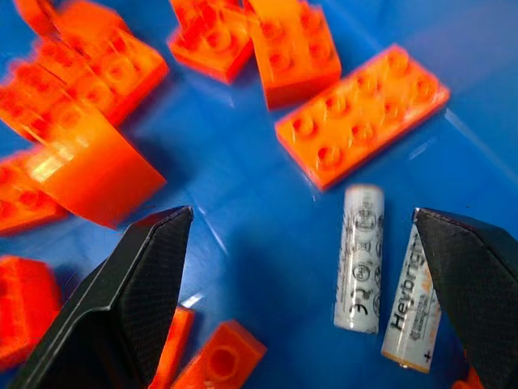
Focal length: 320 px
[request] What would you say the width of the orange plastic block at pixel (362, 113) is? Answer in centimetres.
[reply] 3.1 centimetres
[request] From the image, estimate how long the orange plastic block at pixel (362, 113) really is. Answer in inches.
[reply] 2.5 inches
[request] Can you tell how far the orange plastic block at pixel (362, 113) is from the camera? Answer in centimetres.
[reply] 12.2 centimetres
